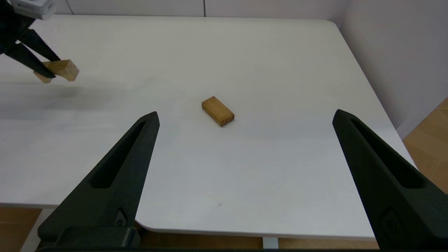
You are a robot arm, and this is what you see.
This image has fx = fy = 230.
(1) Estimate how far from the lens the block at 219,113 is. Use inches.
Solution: 15.3 inches.
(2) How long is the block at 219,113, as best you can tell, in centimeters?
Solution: 6.0 centimeters.
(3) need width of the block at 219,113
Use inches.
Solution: 1.2 inches.
